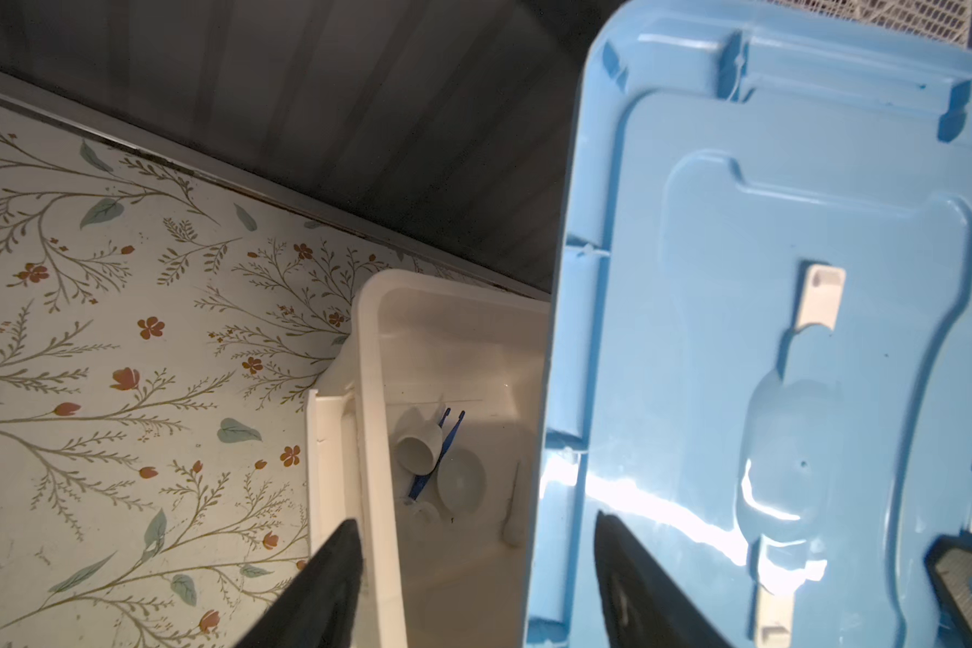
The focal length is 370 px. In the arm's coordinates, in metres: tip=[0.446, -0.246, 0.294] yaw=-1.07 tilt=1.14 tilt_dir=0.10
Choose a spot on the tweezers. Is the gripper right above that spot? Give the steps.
Tweezers: at (420, 485)
Spot straight below the gripper: (236, 555)
Gap right in the picture ~ 0.151 m
Gap up in the picture ~ 0.059 m
Picture right, in the arm's axes = (cos(yaw), sin(yaw)) = (cos(-1.07), sin(-1.07)) = (0.480, -0.877)
Picture up, in the arm's axes = (-sin(yaw), cos(yaw)) = (0.877, 0.480)
Move = gap right * picture right + gap up * picture up = 0.151 * (0.480, -0.877) + 0.059 * (0.877, 0.480) = (0.124, -0.104) m
Goal = tip + move = (0.446, -0.246) + (0.124, -0.104) = (0.570, -0.350) m
Distance to move = sqrt(0.124**2 + (-0.104)**2) = 0.162 m
Lined up (within 0.02 m)? 0.162 >= 0.02, so no
